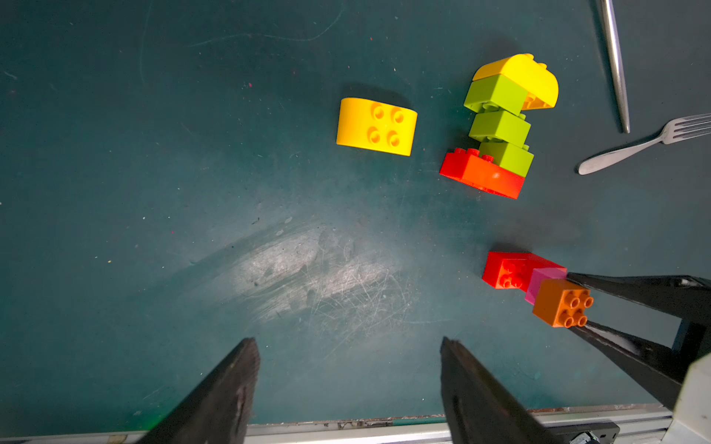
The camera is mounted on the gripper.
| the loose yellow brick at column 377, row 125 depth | 183 mm |
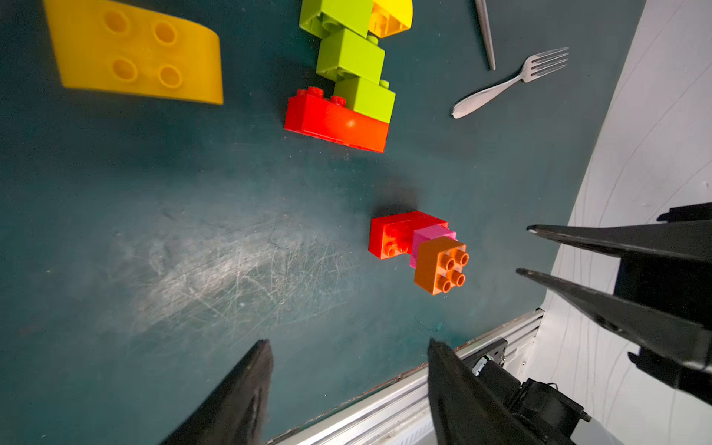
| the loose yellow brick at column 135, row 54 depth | 106 mm |
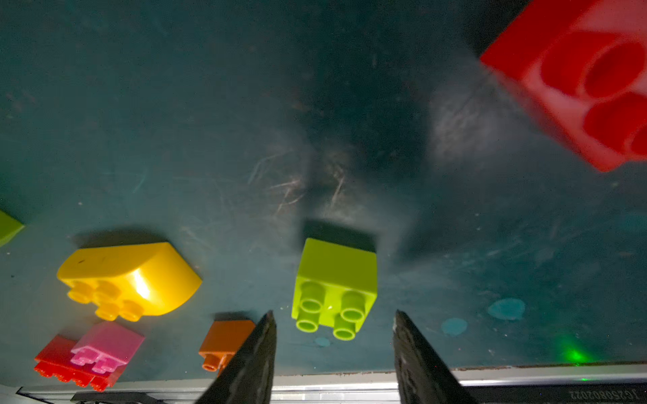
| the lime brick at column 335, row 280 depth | 85 mm |
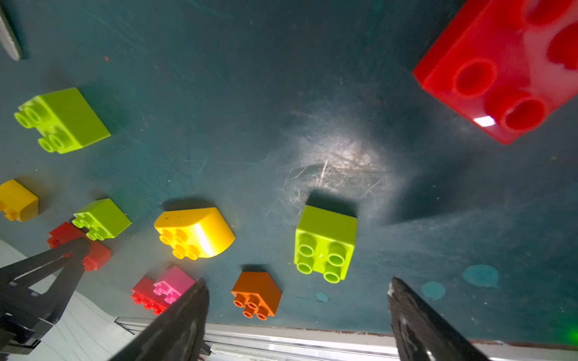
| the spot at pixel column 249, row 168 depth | 120 mm |
